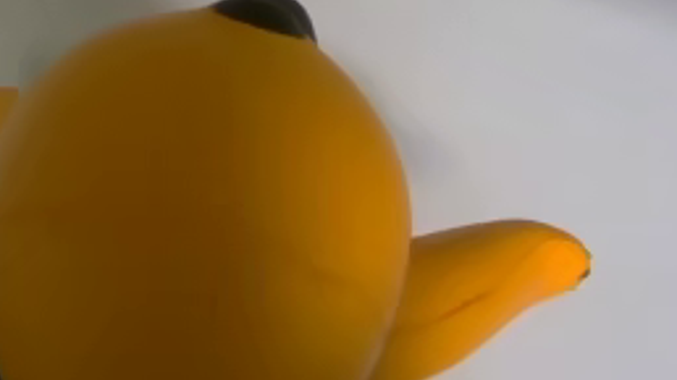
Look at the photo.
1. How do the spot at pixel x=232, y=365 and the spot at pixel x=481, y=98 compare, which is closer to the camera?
The spot at pixel x=232, y=365.
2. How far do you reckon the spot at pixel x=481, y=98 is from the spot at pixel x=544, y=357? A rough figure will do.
58 mm.
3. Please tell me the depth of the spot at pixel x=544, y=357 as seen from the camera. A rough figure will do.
197 mm.
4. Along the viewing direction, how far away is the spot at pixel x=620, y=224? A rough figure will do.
208 mm.
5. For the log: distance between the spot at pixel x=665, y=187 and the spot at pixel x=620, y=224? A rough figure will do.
14 mm.
